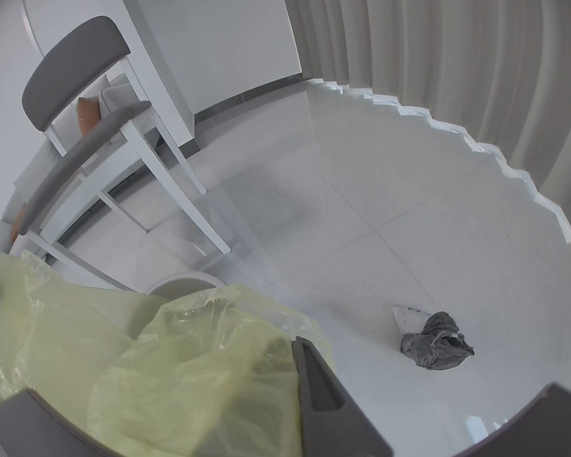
The distance between the camera and the point at [370, 263] comes out to 44cm.
The distance from the point at [375, 174] to the point at [243, 177] is 53cm.
Weighing the point at [431, 203] against the point at [243, 177] for camera distance, the nearer is the point at [431, 203].
The z-distance from the camera to the point at [364, 271] is 43cm.
